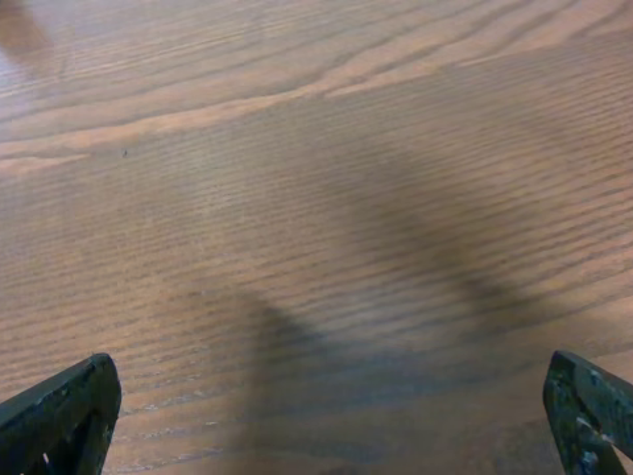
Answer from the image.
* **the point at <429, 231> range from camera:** 186 mm
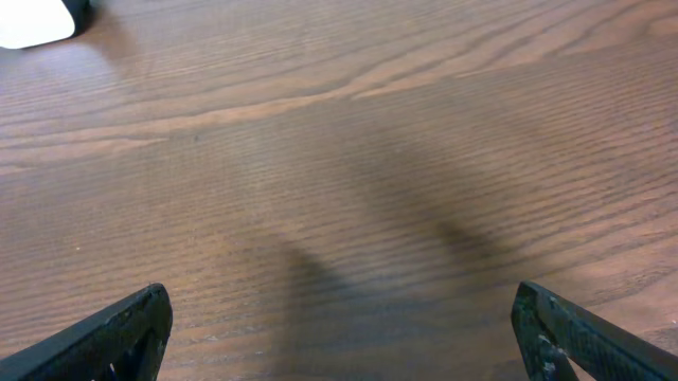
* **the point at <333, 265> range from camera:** 180 mm
